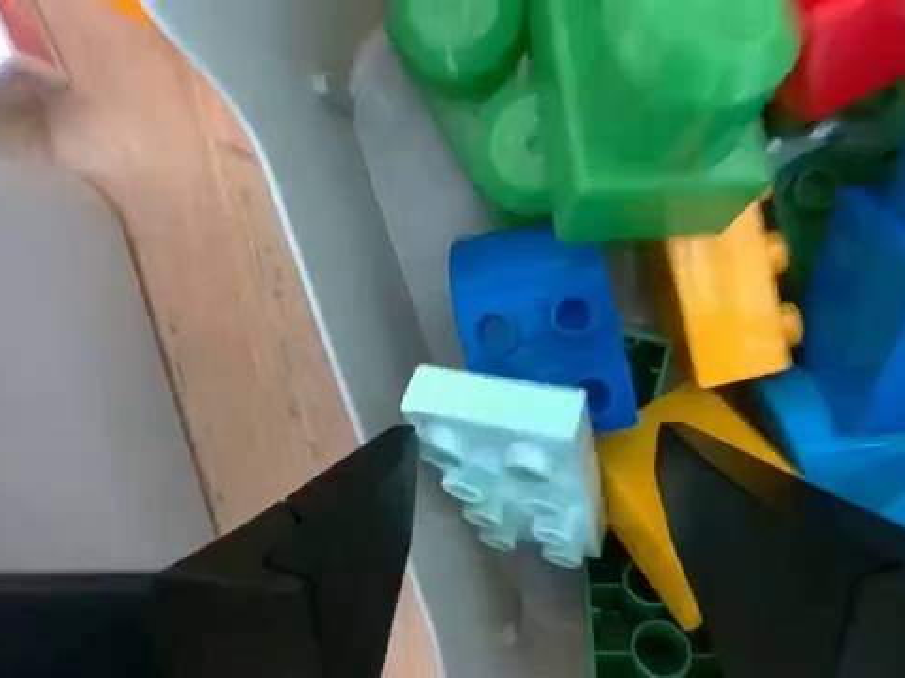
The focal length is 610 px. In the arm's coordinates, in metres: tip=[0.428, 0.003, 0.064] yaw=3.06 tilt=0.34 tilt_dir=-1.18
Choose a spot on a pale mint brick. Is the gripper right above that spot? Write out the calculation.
Pale mint brick: at (508, 458)
Spot straight below the gripper: (535, 447)
Gap right in the picture ≈ -0.005 m
Gap up in the picture ≈ -0.001 m
Picture right, in the arm's axes = (cos(yaw), sin(yaw)) = (cos(3.06), sin(3.06)) = (-0.997, 0.082)
Picture up, in the arm's axes = (-sin(yaw), cos(yaw)) = (-0.082, -0.997)
Move = gap right * picture right + gap up * picture up = -0.005 * (-0.997, 0.082) + (-0.001) * (-0.082, -0.997) = (0.005, 0.001) m
Target = tip + move = (0.428, 0.003) + (0.005, 0.001) = (0.433, 0.004) m
Length of the move = sqrt(0.005^2 + 0.001^2) = 0.005 m
Lined up (within 0.02 m)? 0.005 < 0.02, so yes
